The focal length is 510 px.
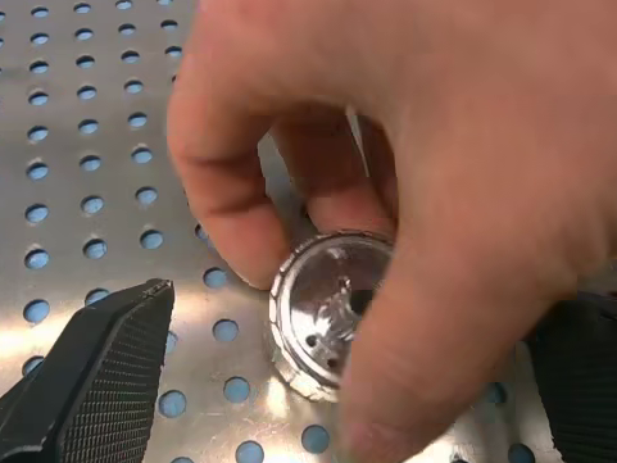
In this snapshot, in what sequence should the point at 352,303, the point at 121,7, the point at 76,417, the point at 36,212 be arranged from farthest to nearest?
the point at 121,7
the point at 36,212
the point at 352,303
the point at 76,417

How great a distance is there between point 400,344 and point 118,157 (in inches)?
4.96

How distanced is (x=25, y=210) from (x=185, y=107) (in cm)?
8.3

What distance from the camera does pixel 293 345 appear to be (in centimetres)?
11.2

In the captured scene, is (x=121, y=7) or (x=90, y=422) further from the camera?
(x=121, y=7)

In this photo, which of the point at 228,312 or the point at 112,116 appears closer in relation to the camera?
the point at 228,312

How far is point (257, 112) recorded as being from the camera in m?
0.09

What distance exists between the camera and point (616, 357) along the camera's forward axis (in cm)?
7.3

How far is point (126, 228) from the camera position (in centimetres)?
15.2

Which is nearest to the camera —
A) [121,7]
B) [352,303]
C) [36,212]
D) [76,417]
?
[76,417]

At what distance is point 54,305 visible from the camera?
13.8cm

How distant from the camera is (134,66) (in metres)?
0.19

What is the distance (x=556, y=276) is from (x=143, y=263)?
11.2 cm

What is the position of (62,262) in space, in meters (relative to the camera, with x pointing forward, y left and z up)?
(0.145, 0.072, -0.009)

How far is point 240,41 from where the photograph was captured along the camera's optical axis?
7.9 centimetres

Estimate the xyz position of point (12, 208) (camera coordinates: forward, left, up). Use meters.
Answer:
(0.152, 0.092, 0.007)

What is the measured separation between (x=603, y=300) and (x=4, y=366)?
0.447 feet

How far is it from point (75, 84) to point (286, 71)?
0.14 m

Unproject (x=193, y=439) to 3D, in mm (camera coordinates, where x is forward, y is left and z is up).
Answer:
(122, 28, -51)

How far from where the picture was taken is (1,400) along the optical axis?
2.41 inches

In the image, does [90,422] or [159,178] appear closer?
[90,422]

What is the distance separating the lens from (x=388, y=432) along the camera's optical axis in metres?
0.09

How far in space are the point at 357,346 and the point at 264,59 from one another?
0.05m
